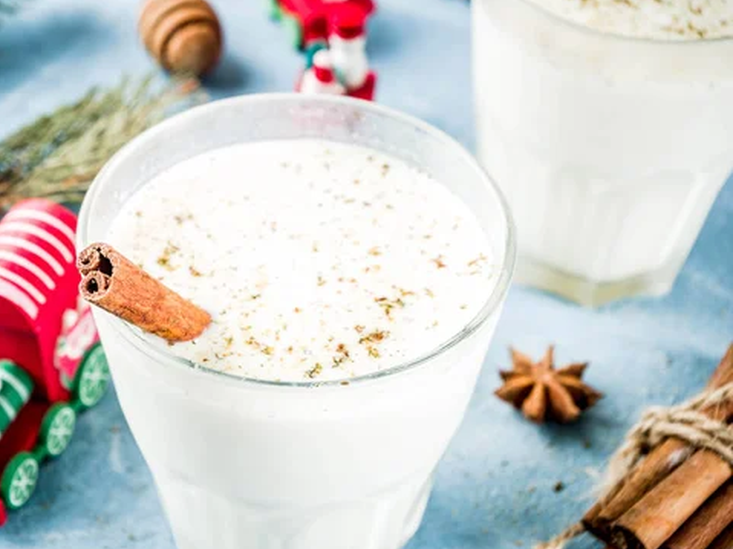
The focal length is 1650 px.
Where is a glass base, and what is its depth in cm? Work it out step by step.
Location: (592, 286)
Opposite edges: (514, 277), (671, 289)
Size in pixels = sqrt((671 - 514)^2 + (289 - 277)^2) = 157 px
Physical size: about 4.2 cm
Depth = focal length * physical size / size in pixels = 1650 * 4.2 / 157 = 44.1 cm
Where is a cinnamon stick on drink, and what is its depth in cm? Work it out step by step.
Location: (136, 295)
Opposite edges: (77, 259), (199, 334)
Size in pixels = sqrt((199 - 77)^2 + (334 - 259)^2) = 143 px
Physical size: about 2.7 cm
Depth = focal length * physical size / size in pixels = 1650 * 2.7 / 143 = 31.2 cm
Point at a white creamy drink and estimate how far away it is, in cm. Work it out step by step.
Location: (308, 259)
Opposite edges: (112, 231), (491, 283)
Size in pixels = sqrt((491 - 112)^2 + (283 - 231)^2) = 383 px
Physical size: about 7.9 cm
Depth = focal length * physical size / size in pixels = 1650 * 7.9 / 383 = 34.0 cm
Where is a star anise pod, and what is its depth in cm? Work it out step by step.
Location: (547, 389)
Opposite edges: (501, 376), (597, 399)
Size in pixels = sqrt((597 - 501)^2 + (399 - 376)^2) = 99 px
Physical size: about 2.4 cm
Depth = focal length * physical size / size in pixels = 1650 * 2.4 / 99 = 40.0 cm
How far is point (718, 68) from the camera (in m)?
0.388
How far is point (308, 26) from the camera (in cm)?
47.9
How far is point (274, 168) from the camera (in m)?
0.365
